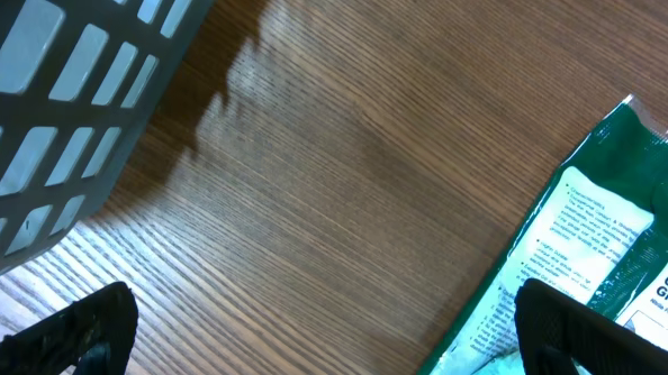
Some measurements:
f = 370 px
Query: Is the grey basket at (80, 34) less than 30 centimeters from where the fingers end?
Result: Yes.
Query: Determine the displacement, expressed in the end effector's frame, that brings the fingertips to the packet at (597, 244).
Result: The hand-frame displacement from the fingertips to the packet at (597, 244) is 14.6 centimeters right, 4.8 centimeters down and 8.8 centimeters forward.
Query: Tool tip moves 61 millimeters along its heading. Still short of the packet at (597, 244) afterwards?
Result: Yes.
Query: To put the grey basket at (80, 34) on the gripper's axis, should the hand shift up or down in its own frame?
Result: In the tool frame, the vertical direction toward the grey basket at (80, 34) is up.
